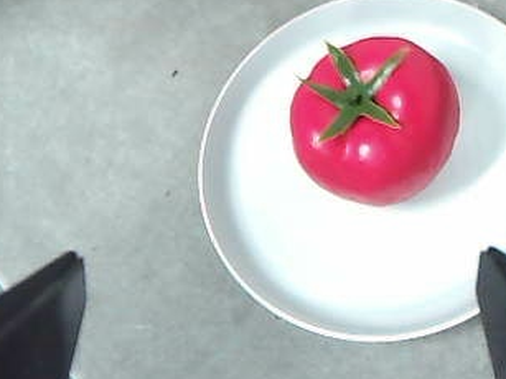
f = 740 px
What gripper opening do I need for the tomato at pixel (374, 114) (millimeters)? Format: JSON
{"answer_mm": 74}
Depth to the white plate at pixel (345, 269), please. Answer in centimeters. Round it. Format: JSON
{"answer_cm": 36}
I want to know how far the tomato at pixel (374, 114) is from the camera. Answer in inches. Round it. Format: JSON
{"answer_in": 13}
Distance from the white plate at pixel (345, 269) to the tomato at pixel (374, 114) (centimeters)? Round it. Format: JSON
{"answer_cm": 9}
